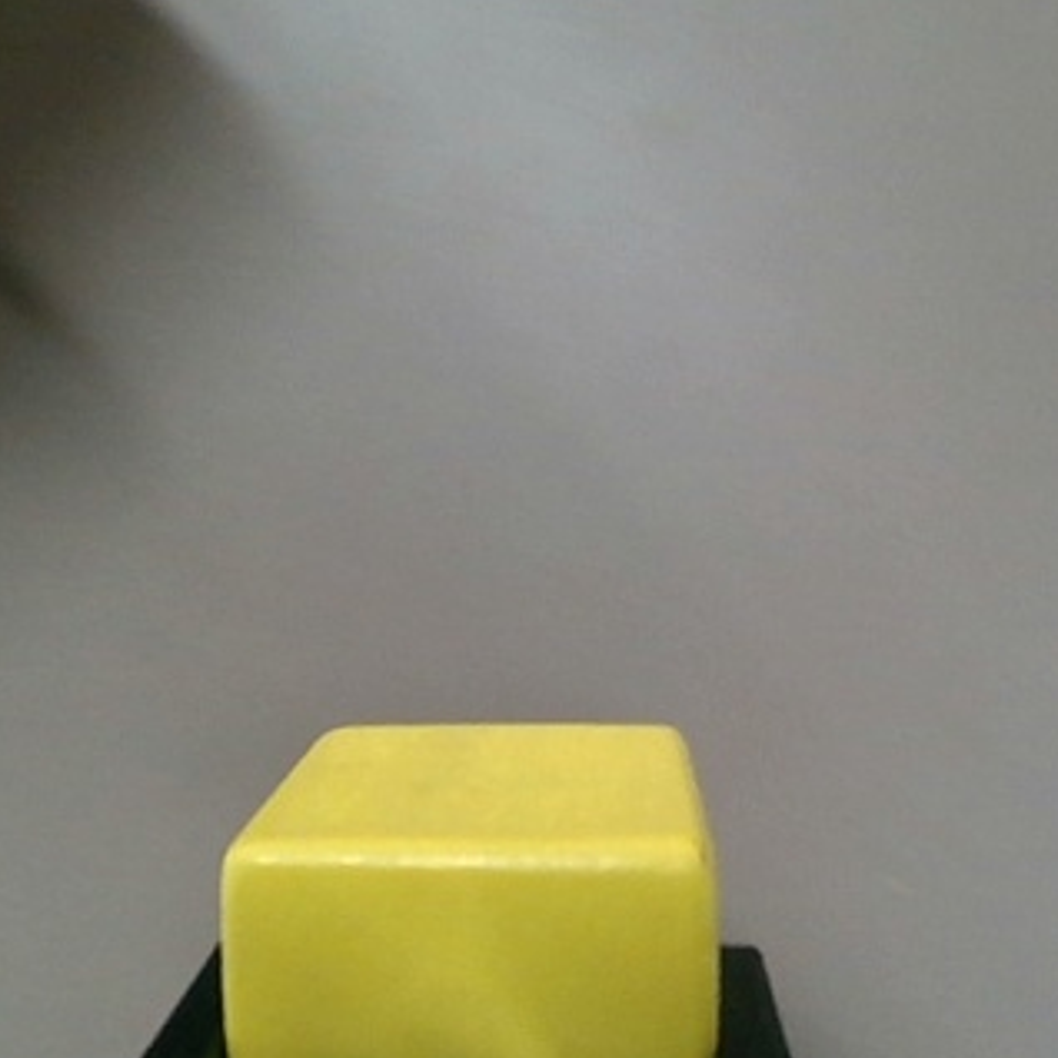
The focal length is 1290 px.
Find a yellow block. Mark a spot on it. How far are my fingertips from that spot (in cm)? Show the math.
Where the fingertips would meet: pixel (495, 1016), depth ≈ 16.4 cm
Yellow block: pixel (474, 909), depth ≈ 13.8 cm
Ahead = object depth - fingertip depth = 13.8 - 16.4 = -2.6 cm
Right of the fingertips ≈ -0.1 cm
Down from the fingertips ≈ -2.1 cm
Distance = √(ahead² + right² + down²) = √((-2.6)² + (-0.1)² + (-2.1)²) = 3.3 cm
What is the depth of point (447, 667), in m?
0.413
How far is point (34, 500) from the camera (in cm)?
41.2
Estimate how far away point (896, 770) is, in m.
0.412
